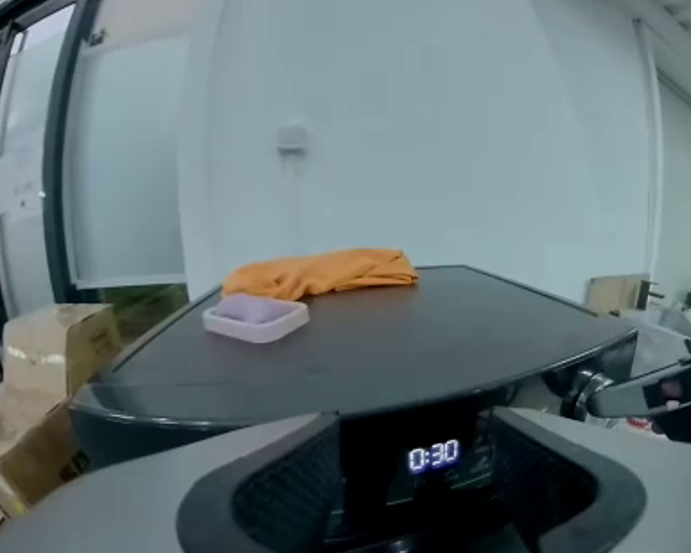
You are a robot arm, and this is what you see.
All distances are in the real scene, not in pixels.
Q: The spot at (498, 146) from the spot at (183, 194), distance? Tell me briefly.
A: Approximately 43.9 in.
Q: the depth at the spot at (343, 72)? Answer in a sentence.
A: The spot at (343, 72) sits about 31.7 in away.
Q: Report the depth value at the spot at (257, 92). Answer in a sentence.
A: It's roughly 32.0 in from the lens.
Q: Estimate how far from the lens the spot at (183, 194) is. Answer in a sentence.
A: I'd estimate 33.3 in.
Q: How far away from the viewer does the spot at (404, 70) sit? Tell me briefly.
A: Maybe 31.6 in.
Q: How far is the spot at (494, 264) from where the picture was taken? Tell me briefly.
A: 37.5 in.
Q: In this picture, how far from the camera is the spot at (498, 146)? Tell me briefly.
A: 33.8 in from the camera.
